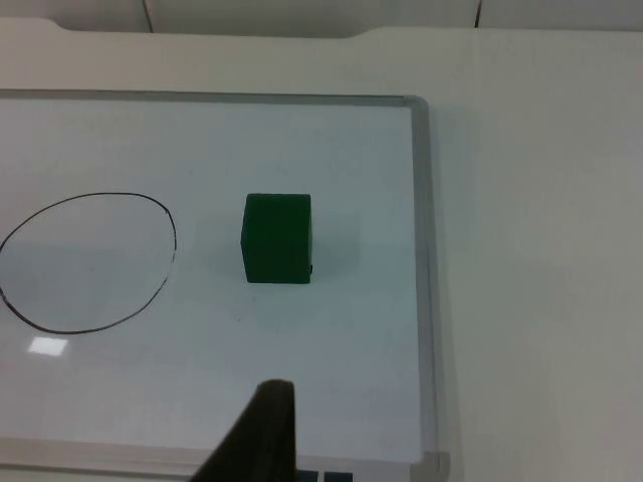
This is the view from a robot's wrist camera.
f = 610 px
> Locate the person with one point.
not found
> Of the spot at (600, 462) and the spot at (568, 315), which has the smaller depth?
the spot at (600, 462)
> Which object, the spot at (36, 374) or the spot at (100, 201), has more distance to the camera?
the spot at (100, 201)
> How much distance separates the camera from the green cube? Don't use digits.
seventeen inches
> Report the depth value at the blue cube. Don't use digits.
no blue cube visible
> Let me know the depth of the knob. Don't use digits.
can't see any knob
